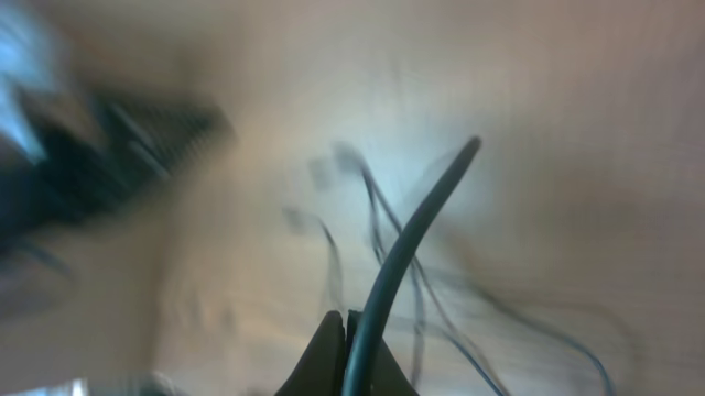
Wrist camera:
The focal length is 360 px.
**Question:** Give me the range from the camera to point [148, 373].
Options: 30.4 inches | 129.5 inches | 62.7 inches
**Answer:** 30.4 inches

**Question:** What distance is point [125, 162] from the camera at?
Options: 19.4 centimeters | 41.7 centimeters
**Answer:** 19.4 centimeters

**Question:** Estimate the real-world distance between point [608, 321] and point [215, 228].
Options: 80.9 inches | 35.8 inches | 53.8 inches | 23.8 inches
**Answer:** 23.8 inches

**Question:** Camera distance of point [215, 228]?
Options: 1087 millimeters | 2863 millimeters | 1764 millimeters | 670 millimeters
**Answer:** 670 millimeters

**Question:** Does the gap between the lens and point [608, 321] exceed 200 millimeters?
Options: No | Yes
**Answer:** Yes

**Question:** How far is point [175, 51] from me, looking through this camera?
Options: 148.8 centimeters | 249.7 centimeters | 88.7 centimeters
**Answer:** 88.7 centimeters

